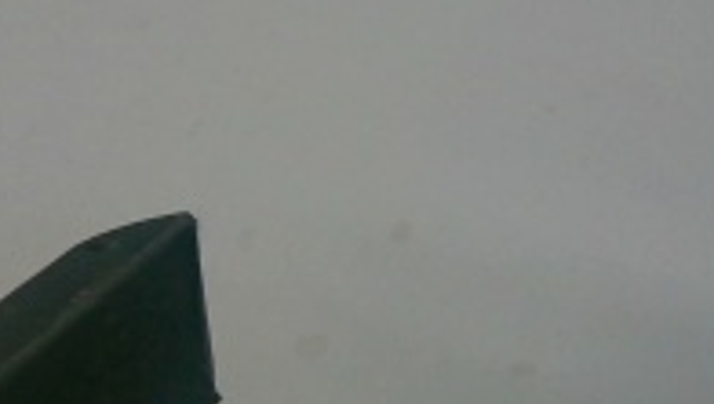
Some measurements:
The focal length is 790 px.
Depth reading at the point at 482,100?
A: 12.2 cm
B: 25.9 cm
B
I want to know how far the point at 307,100 is from the camera.
A: 14.6 cm
B: 27.9 cm
B
From where the camera sits, does the point at 52,107 lie nearer than the point at 442,183?
A: No
B: Yes
A
